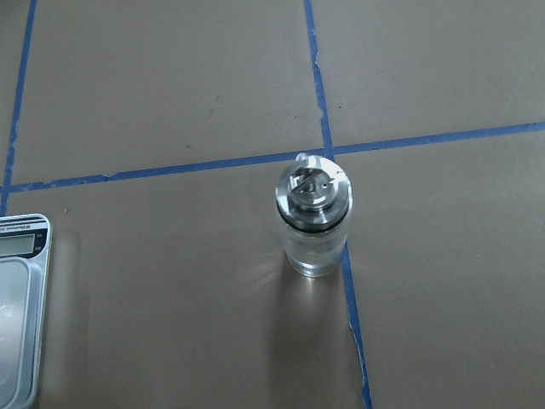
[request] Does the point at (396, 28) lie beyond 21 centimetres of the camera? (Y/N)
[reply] Y.
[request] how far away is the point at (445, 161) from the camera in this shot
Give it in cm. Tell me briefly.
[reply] Maybe 44.4 centimetres.
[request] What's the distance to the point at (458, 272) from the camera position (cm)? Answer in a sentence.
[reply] The camera is 40.3 centimetres from the point at (458, 272).
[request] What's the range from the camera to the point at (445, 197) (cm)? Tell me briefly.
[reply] Depth: 43.0 centimetres.
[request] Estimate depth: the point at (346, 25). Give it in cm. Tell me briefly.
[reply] Depth: 51.7 centimetres.
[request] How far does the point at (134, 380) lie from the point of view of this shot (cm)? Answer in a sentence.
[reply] It's about 39.2 centimetres away.
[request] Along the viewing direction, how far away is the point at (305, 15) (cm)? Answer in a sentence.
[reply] That's 52.8 centimetres.
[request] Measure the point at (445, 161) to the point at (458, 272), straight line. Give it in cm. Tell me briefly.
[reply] ~12.5 centimetres
